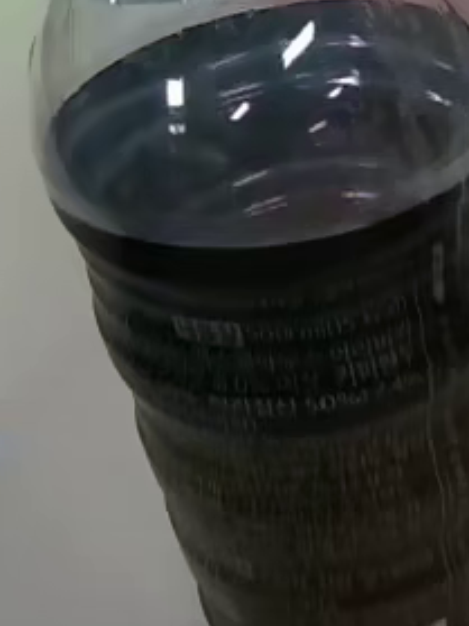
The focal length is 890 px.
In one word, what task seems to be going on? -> Unclear
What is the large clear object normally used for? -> Holding drinks
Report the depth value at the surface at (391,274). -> 4.3 inches
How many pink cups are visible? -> None
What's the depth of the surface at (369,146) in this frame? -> 4.0 inches
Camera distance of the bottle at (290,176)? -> 4.0 inches
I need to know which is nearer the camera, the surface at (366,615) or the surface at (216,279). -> the surface at (216,279)
